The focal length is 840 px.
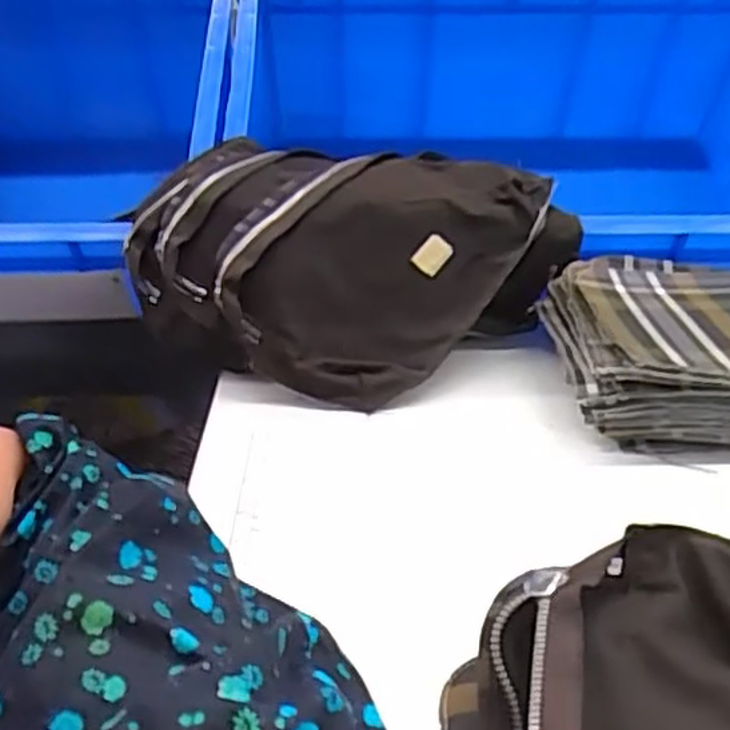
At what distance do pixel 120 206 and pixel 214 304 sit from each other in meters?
0.39

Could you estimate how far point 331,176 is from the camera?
0.58m

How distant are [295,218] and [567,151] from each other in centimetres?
51.9

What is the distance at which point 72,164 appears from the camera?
2.832ft

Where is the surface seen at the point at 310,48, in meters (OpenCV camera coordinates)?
(-0.055, -0.317, 0.837)

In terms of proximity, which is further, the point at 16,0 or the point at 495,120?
the point at 495,120

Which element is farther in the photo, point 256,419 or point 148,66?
point 148,66

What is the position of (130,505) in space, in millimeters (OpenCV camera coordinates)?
(-86, 51, 305)

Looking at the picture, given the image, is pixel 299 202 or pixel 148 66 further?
pixel 148 66

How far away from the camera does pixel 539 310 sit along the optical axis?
0.58 meters

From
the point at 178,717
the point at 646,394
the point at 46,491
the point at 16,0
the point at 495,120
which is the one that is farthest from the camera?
the point at 495,120

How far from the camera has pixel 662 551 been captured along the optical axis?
339 mm

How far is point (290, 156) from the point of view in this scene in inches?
23.80

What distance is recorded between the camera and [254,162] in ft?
1.95

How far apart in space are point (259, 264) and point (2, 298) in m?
0.22

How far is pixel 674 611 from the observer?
1.068 feet

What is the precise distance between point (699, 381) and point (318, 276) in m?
0.24

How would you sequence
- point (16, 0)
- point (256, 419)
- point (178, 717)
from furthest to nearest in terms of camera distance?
point (16, 0)
point (256, 419)
point (178, 717)

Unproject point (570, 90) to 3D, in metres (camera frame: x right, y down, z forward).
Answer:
(0.222, -0.297, 0.907)

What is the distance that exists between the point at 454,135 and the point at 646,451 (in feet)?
1.80

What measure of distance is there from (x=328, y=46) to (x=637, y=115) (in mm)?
353

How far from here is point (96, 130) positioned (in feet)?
2.83

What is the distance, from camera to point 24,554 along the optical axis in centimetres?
29.6
